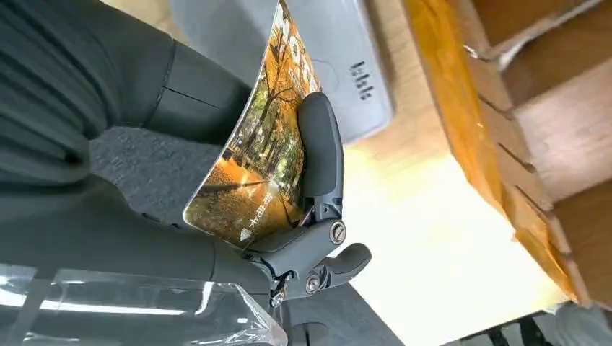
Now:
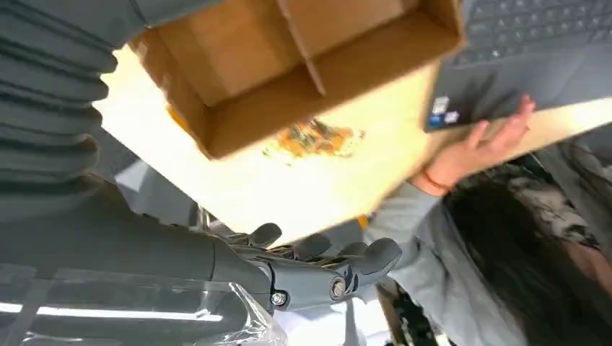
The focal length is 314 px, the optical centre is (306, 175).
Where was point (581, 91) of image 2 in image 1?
out of view
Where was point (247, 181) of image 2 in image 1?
[435, 278]
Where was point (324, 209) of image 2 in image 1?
[506, 304]
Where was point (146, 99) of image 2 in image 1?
[367, 194]
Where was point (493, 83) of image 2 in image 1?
out of view
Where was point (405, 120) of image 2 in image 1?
out of view
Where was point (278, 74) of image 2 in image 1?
out of view
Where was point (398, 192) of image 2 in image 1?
out of view
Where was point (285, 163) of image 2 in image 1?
[488, 256]
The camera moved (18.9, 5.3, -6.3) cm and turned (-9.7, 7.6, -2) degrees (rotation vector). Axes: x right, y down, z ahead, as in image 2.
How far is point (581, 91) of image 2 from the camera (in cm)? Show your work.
Same point in image 1: out of view, so can't triangulate
Estimated depth: about 43.7 cm
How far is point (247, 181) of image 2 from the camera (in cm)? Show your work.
Same point in image 1: (435, 278)
Lens distortion: small
Corrected for the turn = (435, 278) rotated by (9.7, -7.6, 2) degrees = (382, 222)
Parallax in x = 382 - 247 = 135 px
Pixels from centre = 382 - 306 = 76 px
Depth = (focal length * move right - pixels from centre * move ahead) / parallax = (314 * 18.9 - 76 * (-6.3)) / 135 = (5934.6 - (-478.8)) / 135 = 6413.4 / 135 = 47.5 cm
